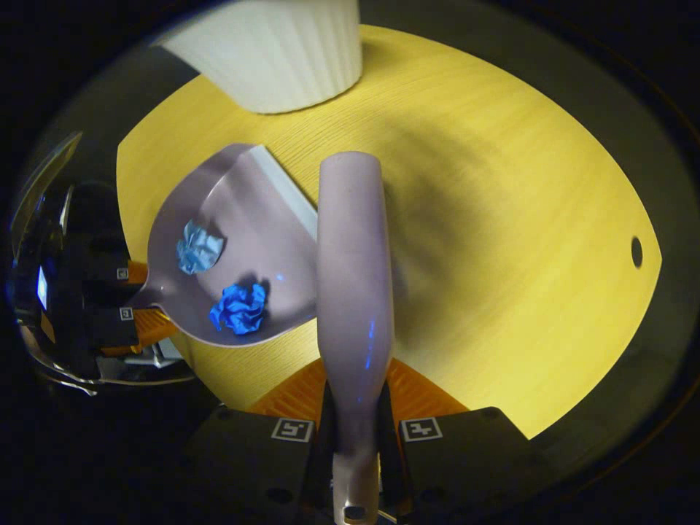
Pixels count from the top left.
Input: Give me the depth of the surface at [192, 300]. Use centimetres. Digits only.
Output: 21.1
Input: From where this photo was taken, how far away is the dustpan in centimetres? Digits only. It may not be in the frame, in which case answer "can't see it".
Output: 21.3
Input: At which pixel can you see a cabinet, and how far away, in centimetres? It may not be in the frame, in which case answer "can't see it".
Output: can't see it
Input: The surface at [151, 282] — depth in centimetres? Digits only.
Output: 18.6
